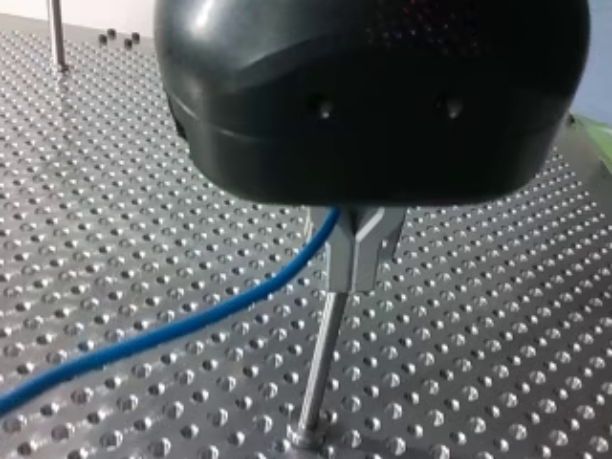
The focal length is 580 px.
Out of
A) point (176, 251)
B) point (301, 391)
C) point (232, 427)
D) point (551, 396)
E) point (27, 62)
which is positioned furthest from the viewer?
point (27, 62)

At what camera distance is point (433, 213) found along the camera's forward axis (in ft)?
1.48

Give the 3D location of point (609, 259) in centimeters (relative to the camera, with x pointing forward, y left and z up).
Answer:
(43.0, -22.4, -2.2)

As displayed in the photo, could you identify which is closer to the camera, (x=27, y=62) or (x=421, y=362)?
(x=421, y=362)

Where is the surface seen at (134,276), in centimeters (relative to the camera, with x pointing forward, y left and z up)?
(33.1, 9.8, -2.7)

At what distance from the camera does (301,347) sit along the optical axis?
0.988ft

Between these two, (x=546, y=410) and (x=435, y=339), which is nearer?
(x=546, y=410)

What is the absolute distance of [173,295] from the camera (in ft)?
1.07

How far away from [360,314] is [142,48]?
19.56 inches

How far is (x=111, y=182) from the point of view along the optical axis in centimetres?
41.8

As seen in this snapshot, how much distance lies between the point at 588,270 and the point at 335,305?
0.27 metres

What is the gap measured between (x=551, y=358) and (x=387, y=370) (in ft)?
0.33

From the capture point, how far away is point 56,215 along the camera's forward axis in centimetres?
37.3

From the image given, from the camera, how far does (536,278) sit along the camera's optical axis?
39.3 cm

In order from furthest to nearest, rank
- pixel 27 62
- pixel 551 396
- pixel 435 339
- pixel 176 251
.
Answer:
pixel 27 62 > pixel 176 251 > pixel 435 339 > pixel 551 396

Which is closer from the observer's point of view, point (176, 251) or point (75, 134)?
point (176, 251)

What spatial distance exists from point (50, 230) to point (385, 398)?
0.23 meters

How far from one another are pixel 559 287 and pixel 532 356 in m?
0.08

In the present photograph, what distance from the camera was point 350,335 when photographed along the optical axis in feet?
1.03

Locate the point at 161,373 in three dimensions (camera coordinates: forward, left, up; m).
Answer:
(0.272, 0.068, -0.068)

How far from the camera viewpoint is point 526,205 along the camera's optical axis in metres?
0.49

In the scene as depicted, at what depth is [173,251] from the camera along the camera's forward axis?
14.07 inches

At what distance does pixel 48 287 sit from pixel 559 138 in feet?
1.79
